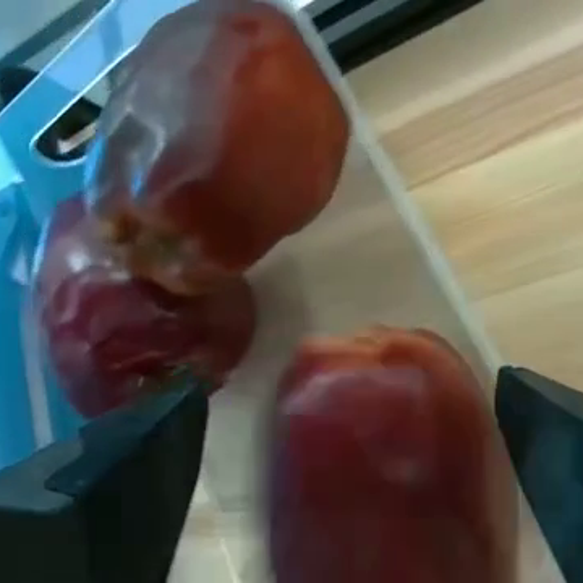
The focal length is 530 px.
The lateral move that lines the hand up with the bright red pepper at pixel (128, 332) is 63 mm to the left.
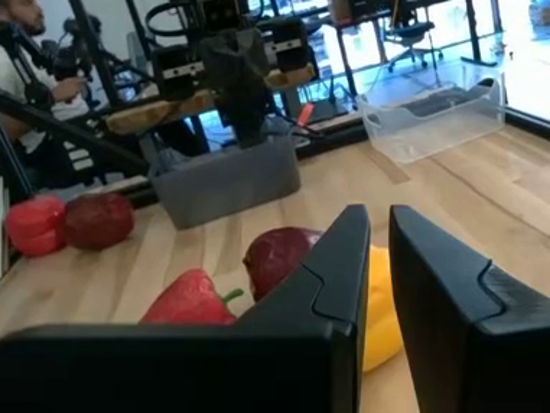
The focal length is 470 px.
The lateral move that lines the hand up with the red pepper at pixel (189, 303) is 123 mm to the left.
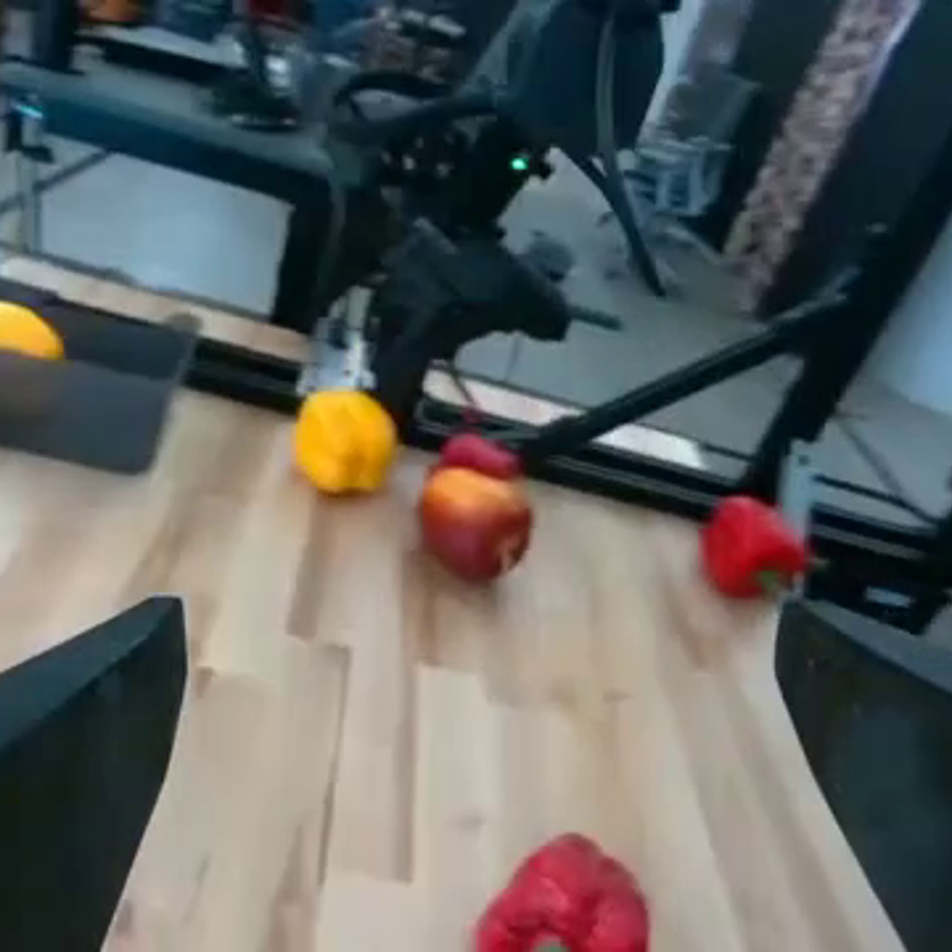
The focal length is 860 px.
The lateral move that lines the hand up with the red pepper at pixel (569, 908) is 58 mm to the right.
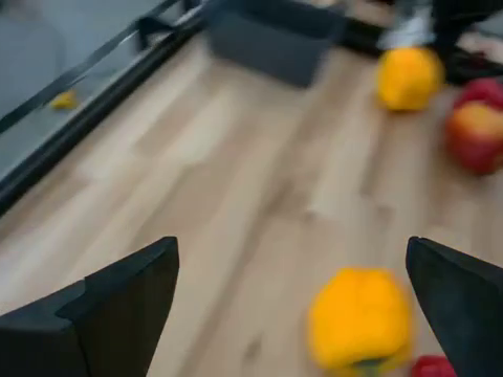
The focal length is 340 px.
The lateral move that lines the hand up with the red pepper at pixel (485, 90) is 272 mm to the right.
